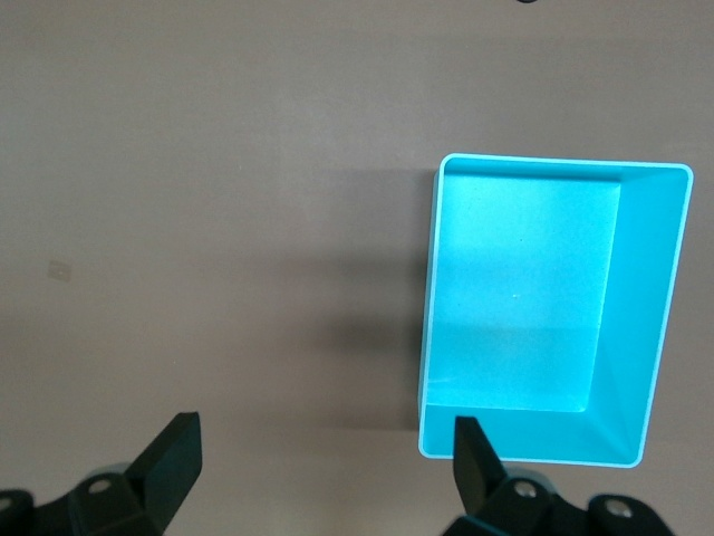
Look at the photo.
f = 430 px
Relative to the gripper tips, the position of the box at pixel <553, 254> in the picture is higher.
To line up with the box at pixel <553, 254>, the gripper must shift right.
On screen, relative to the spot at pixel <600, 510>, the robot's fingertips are higher.
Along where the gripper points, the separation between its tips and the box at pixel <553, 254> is 36.6 cm.
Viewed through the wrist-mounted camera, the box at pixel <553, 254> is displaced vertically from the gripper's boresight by 3.7 cm up.
